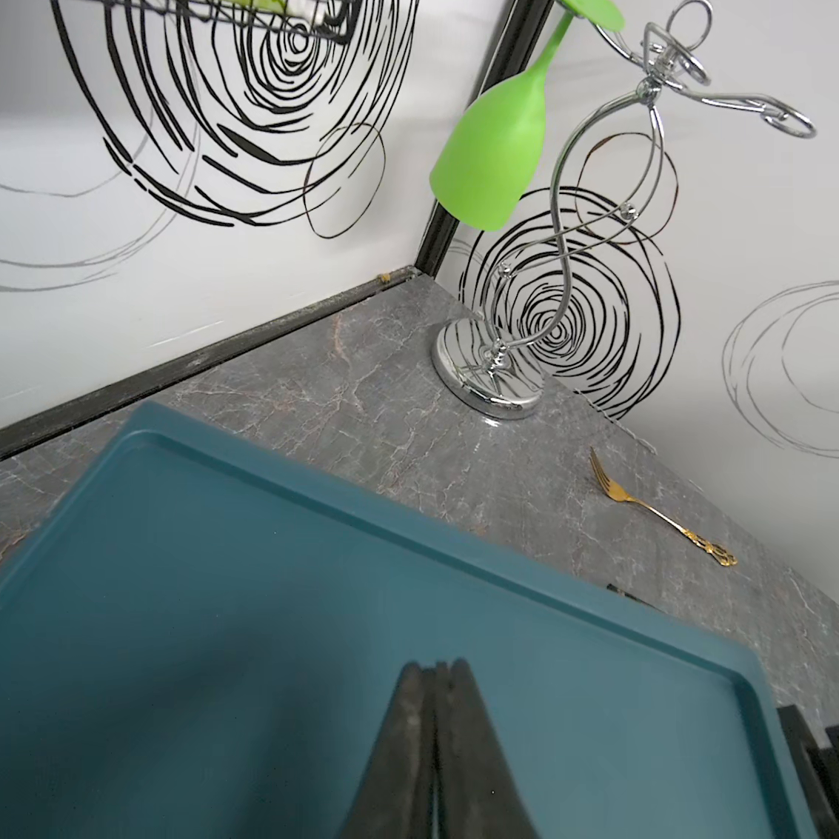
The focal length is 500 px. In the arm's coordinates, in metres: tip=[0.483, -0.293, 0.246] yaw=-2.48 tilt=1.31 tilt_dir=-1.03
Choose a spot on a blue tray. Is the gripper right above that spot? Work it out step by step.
Blue tray: at (158, 686)
Spot straight below the gripper: below the picture
Offset right in the picture: about -0.049 m
Offset up in the picture: about 0.002 m
Picture right, in the arm's axes = (cos(yaw), sin(yaw)) = (cos(-2.48), sin(-2.48)) = (-0.789, -0.614)
Picture up, in the arm's axes = (-sin(yaw), cos(yaw)) = (0.614, -0.789)
Move = offset right * picture right + offset up * picture up = -0.049 * (-0.789, -0.614) + 0.002 * (0.614, -0.789) = (0.040, 0.029) m
Target = tip + move = (0.483, -0.293) + (0.040, 0.029) = (0.523, -0.264) m
Distance to move = sqrt(0.040^2 + 0.029^2) = 0.049 m
Lined up (within 0.02 m)? 0.049 >= 0.02, so no
